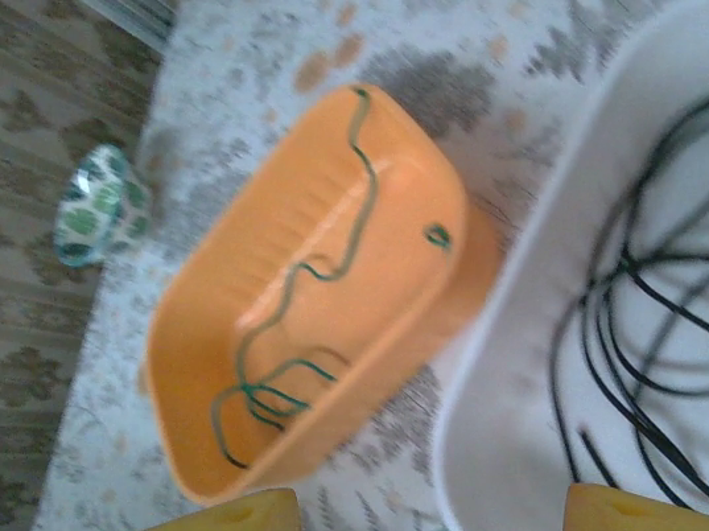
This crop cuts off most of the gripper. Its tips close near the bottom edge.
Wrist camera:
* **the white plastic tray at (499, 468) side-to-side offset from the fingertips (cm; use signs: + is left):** -3
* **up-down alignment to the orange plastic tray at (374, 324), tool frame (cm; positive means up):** -7
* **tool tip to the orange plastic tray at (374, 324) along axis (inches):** 9
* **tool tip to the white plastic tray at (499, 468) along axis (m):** 0.12
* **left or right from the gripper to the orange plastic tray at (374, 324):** left
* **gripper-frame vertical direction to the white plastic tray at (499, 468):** down
